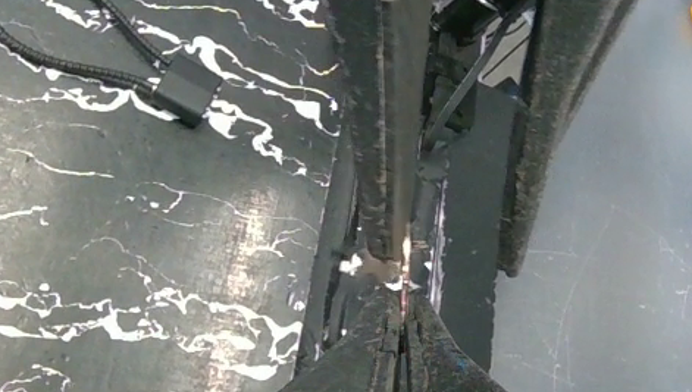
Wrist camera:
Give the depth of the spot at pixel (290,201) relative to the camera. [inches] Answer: It's 16.7 in away.
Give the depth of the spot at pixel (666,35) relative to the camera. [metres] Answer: The depth is 0.649 m.
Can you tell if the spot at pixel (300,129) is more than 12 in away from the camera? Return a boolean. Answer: true
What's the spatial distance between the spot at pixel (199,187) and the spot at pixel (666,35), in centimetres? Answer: It comes to 52.3 cm.
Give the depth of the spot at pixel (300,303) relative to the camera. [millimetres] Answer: Somewhere near 406 mm.
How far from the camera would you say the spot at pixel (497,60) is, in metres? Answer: Roughly 0.532 m.
